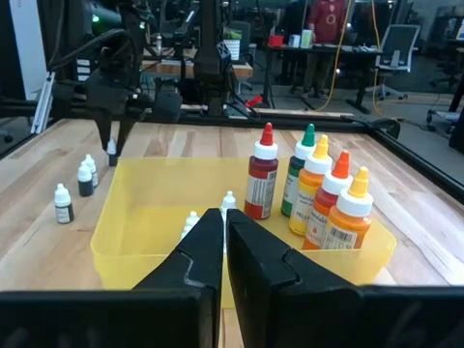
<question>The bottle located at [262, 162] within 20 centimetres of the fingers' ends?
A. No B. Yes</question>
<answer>A.</answer>
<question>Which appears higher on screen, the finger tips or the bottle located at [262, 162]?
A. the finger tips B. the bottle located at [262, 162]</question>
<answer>B.</answer>
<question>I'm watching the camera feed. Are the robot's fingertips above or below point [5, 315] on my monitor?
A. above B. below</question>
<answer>A.</answer>
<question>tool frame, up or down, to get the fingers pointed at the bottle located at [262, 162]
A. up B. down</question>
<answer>B.</answer>
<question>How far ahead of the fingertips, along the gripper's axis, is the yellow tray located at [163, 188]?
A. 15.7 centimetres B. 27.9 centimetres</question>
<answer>B.</answer>
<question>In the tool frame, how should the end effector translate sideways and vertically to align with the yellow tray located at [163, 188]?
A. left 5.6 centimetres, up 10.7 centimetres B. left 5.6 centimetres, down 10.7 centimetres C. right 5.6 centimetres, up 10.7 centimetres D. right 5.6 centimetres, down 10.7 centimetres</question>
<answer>B.</answer>
